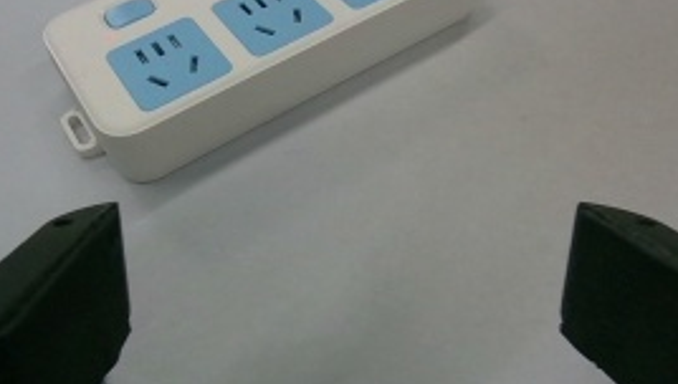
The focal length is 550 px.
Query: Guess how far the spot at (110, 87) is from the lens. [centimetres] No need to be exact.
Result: Roughly 18 centimetres
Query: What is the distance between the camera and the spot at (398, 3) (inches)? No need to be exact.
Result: Roughly 8 inches
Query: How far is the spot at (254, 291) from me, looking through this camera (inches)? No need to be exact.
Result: Roughly 7 inches
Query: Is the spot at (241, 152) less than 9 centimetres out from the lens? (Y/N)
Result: N
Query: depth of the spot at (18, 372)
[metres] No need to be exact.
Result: Roughly 0.06 metres
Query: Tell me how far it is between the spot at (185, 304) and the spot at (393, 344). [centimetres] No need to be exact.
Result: Roughly 7 centimetres
